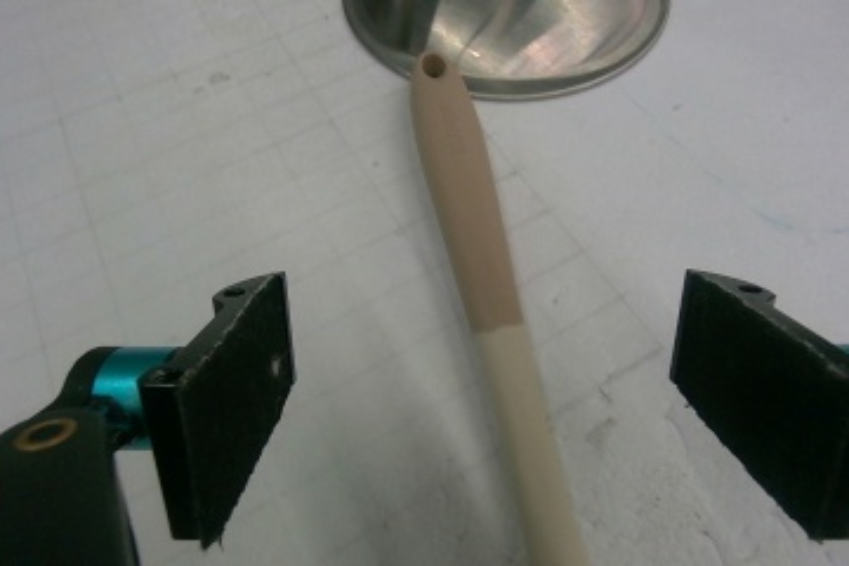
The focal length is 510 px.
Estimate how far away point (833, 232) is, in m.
0.170
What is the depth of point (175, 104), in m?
0.206
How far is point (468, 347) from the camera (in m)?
0.155
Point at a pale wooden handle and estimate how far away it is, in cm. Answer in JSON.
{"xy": [444, 119], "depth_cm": 17.7}
